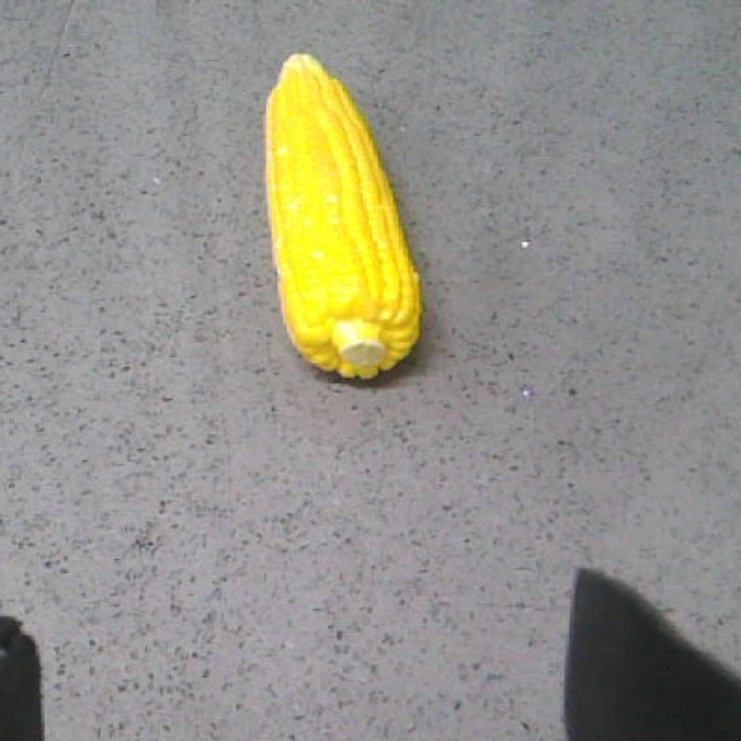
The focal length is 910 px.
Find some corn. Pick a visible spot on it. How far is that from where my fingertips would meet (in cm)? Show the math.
Where the fingertips would meet: pixel (315, 676), depth ≈ 11.7 cm
Corn: pixel (341, 255), depth ≈ 32.1 cm
Ahead = object depth - fingertip depth = 32.1 - 11.7 = 20.4 cm
Right of the fingertips ≈ 1.4 cm
Down from the fingertips ≈ -9.1 cm
Total distance = √(ahead² + right² + down²) = √(20.4² + 1.4² + (-9.1)²) = 22.4 cm
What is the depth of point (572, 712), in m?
0.117
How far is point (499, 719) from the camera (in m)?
0.273
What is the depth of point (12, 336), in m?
0.357
